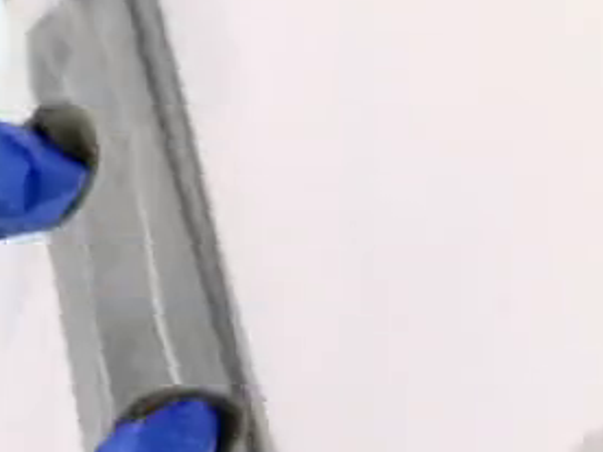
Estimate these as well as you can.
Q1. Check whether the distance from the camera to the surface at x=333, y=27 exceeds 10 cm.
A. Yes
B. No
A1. A

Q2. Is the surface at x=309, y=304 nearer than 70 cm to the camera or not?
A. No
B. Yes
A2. B

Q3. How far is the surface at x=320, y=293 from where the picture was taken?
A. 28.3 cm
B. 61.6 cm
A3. A

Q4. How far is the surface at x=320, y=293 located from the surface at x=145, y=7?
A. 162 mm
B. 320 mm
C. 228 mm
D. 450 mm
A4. C

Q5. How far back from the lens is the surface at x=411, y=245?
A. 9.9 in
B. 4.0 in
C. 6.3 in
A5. A

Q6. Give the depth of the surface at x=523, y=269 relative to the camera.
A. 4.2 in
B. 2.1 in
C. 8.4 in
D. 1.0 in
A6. C

